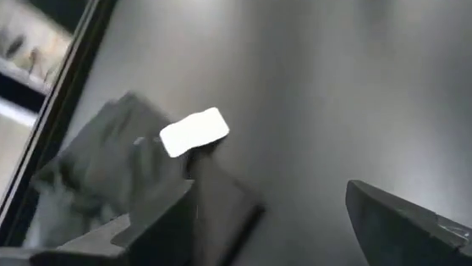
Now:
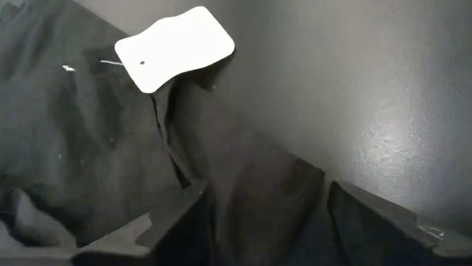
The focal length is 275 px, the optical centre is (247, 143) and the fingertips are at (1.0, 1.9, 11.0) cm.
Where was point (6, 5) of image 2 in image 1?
[107, 103]
